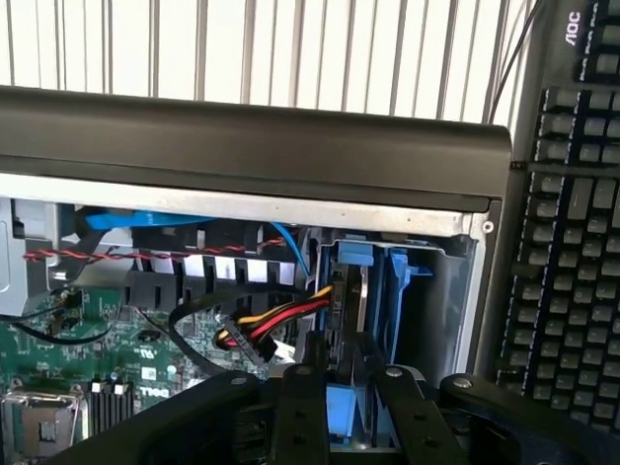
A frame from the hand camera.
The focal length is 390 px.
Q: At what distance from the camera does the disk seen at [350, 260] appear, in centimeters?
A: 18.0cm
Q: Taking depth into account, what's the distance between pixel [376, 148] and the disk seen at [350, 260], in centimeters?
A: 5.2cm
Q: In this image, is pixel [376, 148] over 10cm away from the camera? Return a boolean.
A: true
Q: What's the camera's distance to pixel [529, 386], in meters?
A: 0.324m
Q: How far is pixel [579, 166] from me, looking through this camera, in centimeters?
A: 29.5cm
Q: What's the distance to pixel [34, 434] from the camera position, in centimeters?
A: 36.5cm
